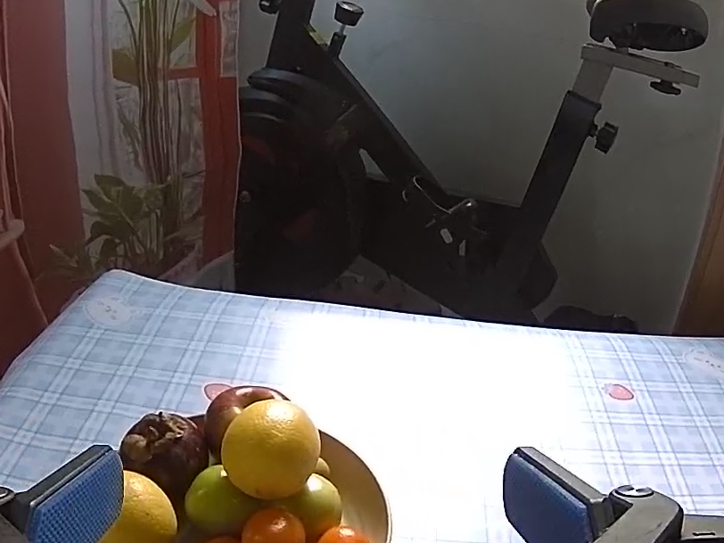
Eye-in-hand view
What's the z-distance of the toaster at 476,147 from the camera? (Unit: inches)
I don't see a toaster.

Find a gold bowl and give the pixel.
369,514

Give the pixel coordinates of a dark mangosteen.
168,448

Teleop here, how wide is the big yellow citrus at 271,448 so I can set the jaws? (Unit: inches)
Side to side, the width of the big yellow citrus at 271,448 is about 2.1 inches.

